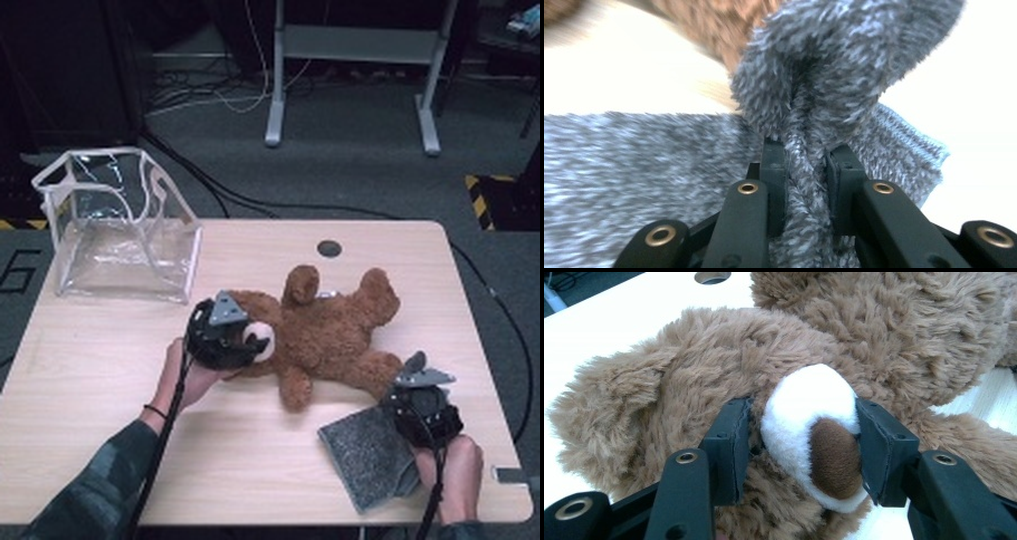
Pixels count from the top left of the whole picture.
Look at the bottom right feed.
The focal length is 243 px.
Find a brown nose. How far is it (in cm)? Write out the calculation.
Location: (834, 456)
Edges: (832, 419), (837, 498)
Apparent span = √((837 − 832)² + (498 − 419)²) = 79 px
Actual span ≈ 2.7 cm
Depth = focal length × actual span ÷ apparent span = 243 × 2.7 ÷ 79 = 8.3 cm
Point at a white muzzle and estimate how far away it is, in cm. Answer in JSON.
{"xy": [809, 423], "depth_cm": 8.1}
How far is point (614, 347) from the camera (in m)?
0.250
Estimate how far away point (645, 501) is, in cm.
6.3
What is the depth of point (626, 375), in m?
0.087
